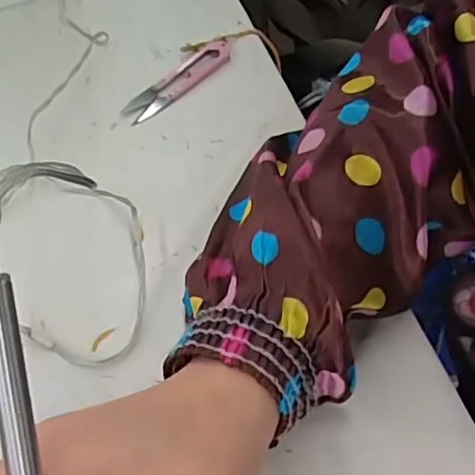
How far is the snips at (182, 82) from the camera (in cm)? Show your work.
Edge pixels: (126, 116), (228, 39)
Actual span ≈ 9.4 cm
Span in the image = sqrt((228 - 126)^2 + (116 - 39)^2) = 128 px
Focal length ≈ 580 px
Depth = focal length * actual span / span in the image = 580 * 9.4 / 128 = 42.6 cm
